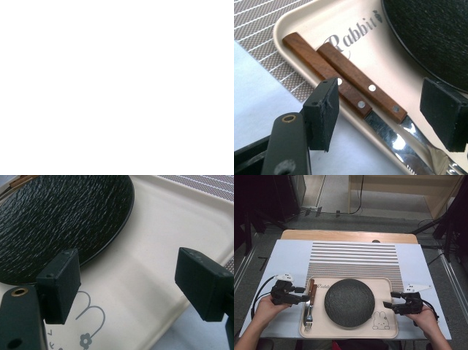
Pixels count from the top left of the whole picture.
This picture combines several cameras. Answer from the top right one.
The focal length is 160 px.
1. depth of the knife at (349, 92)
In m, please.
Around 0.135 m
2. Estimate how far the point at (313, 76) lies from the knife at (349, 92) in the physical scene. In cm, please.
Around 3.4 cm
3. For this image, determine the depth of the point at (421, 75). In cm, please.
Around 17.8 cm
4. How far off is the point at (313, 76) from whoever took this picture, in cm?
Around 13.9 cm
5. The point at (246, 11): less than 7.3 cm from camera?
No
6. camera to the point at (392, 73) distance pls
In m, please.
Around 0.169 m
